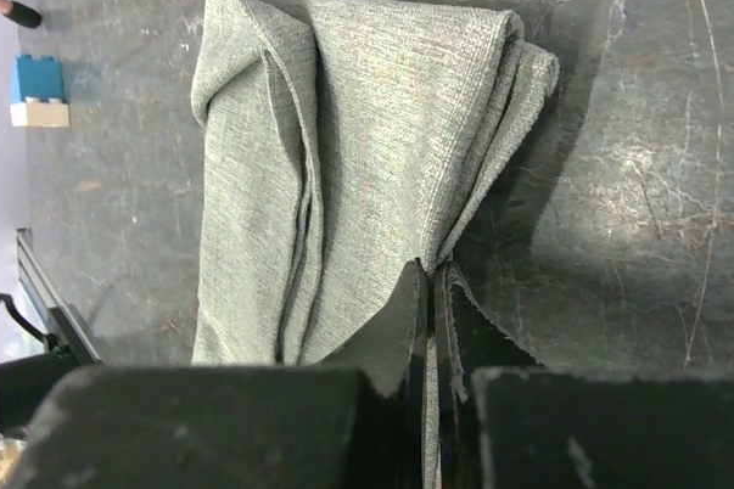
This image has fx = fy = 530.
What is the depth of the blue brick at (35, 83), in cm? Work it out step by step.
Real size ≈ 3.6 cm
Opposite edges: (34, 58), (37, 98)
Apparent size = √((37 − 34)² + (98 − 58)²) = 40 px
Depth = focal length × real size / apparent size = 530 × 3.6 / 40 = 47.7 cm
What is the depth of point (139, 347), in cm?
39.0
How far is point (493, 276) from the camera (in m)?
0.155
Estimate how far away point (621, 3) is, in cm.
12.2
